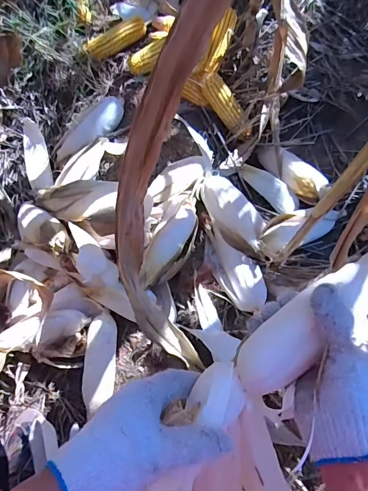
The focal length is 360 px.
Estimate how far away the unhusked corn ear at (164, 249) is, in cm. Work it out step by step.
Opposite edges: (195, 200), (146, 288)
Real span ≈ 20.0 cm
Apparent span = sqrt((195 - 146)^2 + (288 - 200)^2) = 101 px
Depth = focal length * real span / apparent span = 360 * 20.0 / 101 = 71.3 cm
